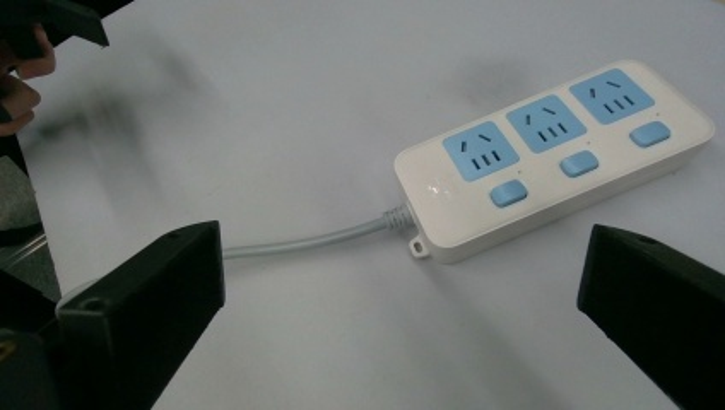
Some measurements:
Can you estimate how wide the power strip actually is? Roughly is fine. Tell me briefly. About 7 cm.
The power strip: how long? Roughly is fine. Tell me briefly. Around 17 cm, longest side.
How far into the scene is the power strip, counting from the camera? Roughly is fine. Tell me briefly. I'd say 21 cm.
